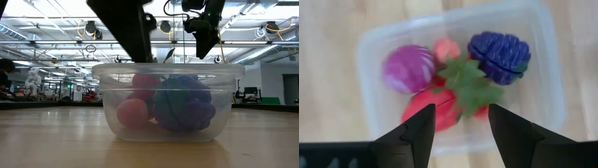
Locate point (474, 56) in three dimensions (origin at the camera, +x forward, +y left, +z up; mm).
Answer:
(148, -25, 28)

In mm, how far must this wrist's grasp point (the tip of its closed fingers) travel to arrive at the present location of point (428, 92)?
47

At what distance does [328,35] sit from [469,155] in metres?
0.238

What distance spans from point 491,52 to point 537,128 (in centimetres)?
8.4

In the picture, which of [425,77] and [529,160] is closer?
[529,160]

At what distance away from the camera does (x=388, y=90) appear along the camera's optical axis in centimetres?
19.1

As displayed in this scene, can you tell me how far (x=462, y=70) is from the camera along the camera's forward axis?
0.138 metres

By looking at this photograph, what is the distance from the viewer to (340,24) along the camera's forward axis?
0.193 m

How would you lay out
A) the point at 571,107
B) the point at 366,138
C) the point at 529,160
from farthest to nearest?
1. the point at 366,138
2. the point at 571,107
3. the point at 529,160

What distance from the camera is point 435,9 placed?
0.181 metres

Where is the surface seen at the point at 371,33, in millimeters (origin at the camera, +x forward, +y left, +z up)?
(190, 99, 65)

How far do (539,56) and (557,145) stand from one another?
0.498 feet

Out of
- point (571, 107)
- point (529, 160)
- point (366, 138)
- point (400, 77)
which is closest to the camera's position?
point (529, 160)

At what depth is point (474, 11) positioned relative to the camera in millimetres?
177

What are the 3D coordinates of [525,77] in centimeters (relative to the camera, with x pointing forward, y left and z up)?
(17.4, -8.8, 0.8)

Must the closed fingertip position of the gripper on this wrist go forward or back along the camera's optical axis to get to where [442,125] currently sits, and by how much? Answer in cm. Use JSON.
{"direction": "forward", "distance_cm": 3.1}

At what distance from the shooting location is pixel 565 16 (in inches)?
6.62

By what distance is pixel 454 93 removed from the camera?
14.0cm

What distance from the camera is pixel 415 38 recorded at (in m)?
0.185

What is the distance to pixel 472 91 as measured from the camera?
0.140m

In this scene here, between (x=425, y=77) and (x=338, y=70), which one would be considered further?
(x=338, y=70)

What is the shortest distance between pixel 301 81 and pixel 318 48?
50 millimetres

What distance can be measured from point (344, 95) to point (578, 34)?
0.957ft

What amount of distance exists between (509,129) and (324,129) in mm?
237

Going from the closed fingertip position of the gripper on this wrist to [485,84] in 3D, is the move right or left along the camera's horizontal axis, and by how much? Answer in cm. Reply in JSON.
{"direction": "right", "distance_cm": 2.4}

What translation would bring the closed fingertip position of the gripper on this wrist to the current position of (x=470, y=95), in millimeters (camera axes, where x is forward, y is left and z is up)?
(30, -9, 9)

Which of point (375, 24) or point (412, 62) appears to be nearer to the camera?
point (412, 62)
